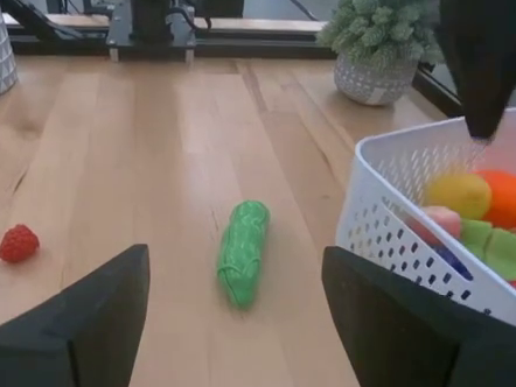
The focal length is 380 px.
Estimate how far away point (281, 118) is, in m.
0.444
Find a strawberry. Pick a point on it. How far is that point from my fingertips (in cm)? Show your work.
Where the fingertips would meet: pixel (241, 267), depth ≈ 10.9 cm
Strawberry: pixel (16, 243), depth ≈ 26.0 cm
Ahead = object depth - fingertip depth = 26.0 - 10.9 = 15.1 cm
Right of the fingertips ≈ -14.0 cm
Down from the fingertips ≈ 0.9 cm
Total distance = sqrt(ahead^2 + right^2 + down^2) = sqrt(15.1^2 + (-14.0)^2 + 0.9^2) = 20.6 cm
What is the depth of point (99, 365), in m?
0.067
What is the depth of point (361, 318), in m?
0.087
